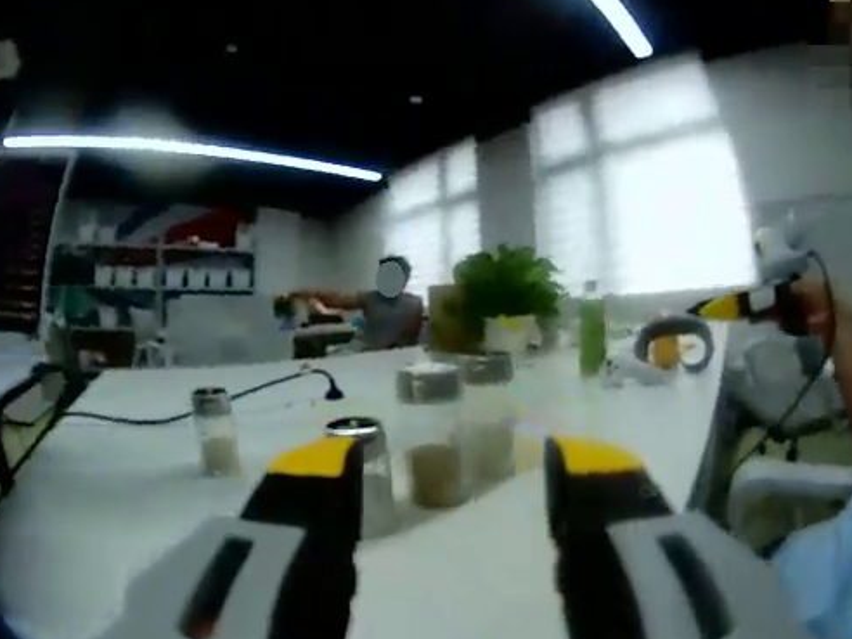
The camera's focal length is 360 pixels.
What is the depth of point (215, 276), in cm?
426.3
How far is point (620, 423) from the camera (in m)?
0.434
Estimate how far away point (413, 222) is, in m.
4.343
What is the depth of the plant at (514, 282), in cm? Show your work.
True size ≈ 31.0 cm
Edges: (460, 292), (552, 276)
Size in pixels = √((552 - 460)² + (292 - 276)²) = 93 px
Depth = focal length · true size / size in pixels = 360 · 31.0 / 93 = 120.0 cm
